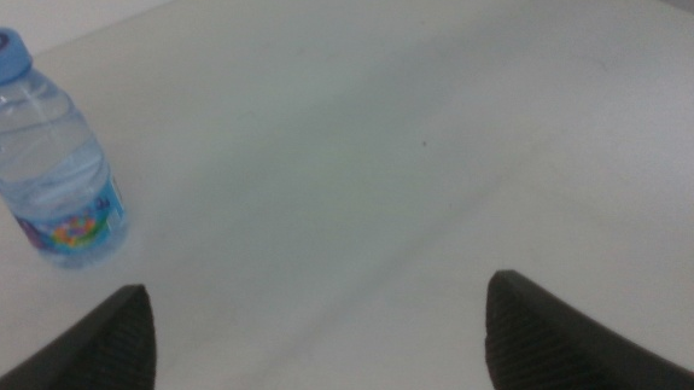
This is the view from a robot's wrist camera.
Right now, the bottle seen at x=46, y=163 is 25.8 centimeters from the gripper tips.
